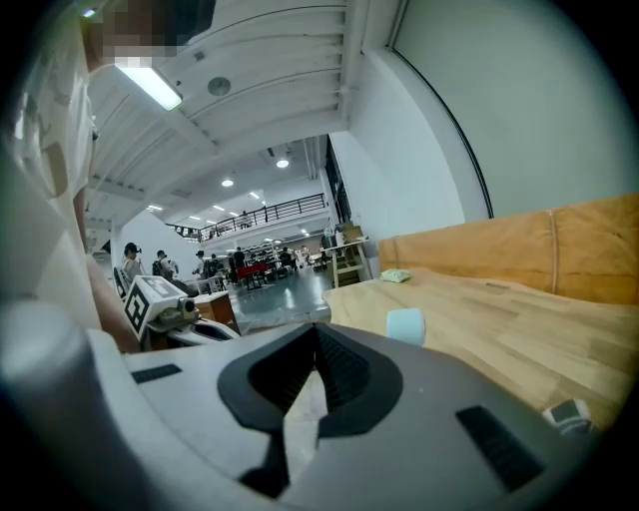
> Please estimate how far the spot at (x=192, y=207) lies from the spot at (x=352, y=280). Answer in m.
~6.283 m
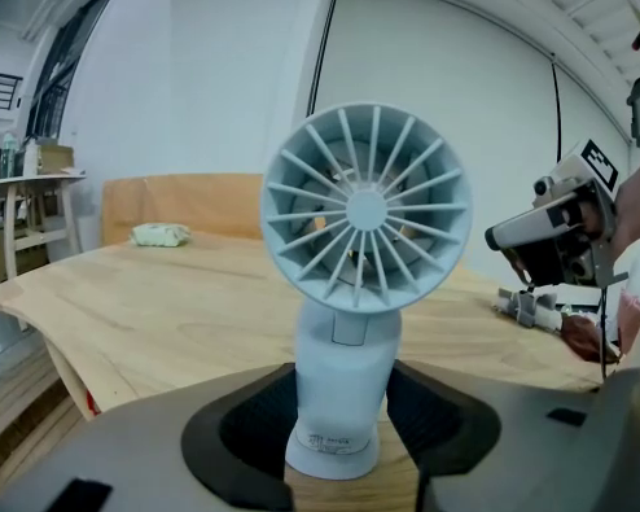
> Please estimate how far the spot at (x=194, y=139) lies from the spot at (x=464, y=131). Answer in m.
~1.431 m
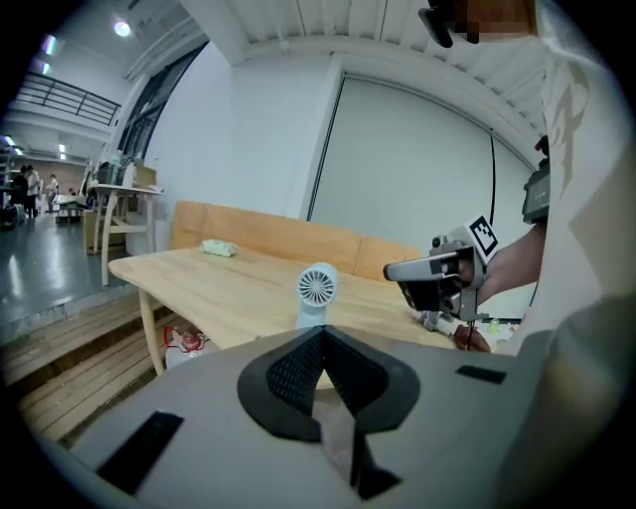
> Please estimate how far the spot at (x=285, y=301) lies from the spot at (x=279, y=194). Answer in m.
~0.801 m
